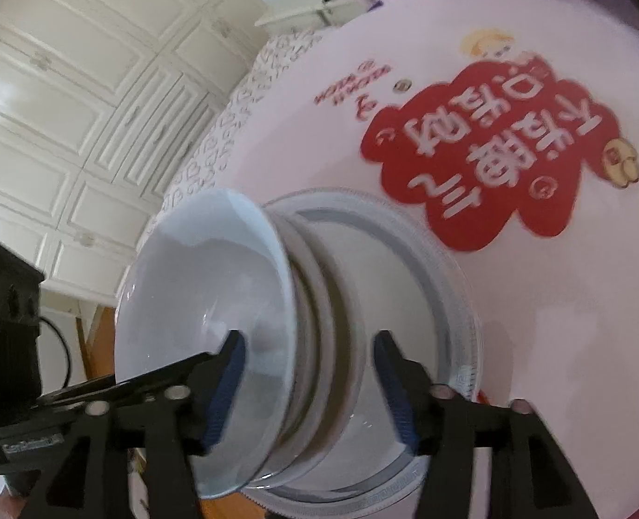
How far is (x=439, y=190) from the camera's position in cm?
18.2

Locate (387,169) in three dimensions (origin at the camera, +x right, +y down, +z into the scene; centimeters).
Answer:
(5.2, -6.9, 20.7)

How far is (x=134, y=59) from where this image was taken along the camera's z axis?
1.05 meters

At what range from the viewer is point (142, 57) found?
108.0 cm

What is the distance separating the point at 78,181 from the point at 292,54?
52.50 inches

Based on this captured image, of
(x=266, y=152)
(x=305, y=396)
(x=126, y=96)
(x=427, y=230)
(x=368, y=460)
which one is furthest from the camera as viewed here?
(x=126, y=96)

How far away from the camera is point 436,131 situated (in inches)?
7.69

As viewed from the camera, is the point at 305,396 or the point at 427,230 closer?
the point at 305,396

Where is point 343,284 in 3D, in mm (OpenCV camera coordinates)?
(9, 10, 109)

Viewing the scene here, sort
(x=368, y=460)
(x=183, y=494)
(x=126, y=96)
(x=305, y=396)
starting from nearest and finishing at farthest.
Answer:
1. (x=183, y=494)
2. (x=305, y=396)
3. (x=368, y=460)
4. (x=126, y=96)

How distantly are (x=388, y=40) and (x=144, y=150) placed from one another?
161.9cm

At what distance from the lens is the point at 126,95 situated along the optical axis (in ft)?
3.73

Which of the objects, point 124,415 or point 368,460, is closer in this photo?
point 124,415

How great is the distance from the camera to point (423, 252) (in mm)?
132

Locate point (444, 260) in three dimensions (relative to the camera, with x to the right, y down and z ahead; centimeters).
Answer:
(5.9, 0.0, 12.5)

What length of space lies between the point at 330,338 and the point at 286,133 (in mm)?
248

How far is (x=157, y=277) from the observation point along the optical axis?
0.518 ft

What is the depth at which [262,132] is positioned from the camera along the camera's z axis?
1.005 ft

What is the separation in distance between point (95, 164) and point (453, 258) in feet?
5.80

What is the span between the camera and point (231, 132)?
3.793 feet

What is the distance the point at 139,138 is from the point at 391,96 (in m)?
1.65

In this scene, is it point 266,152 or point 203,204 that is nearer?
point 203,204

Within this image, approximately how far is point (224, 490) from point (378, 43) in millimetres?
399
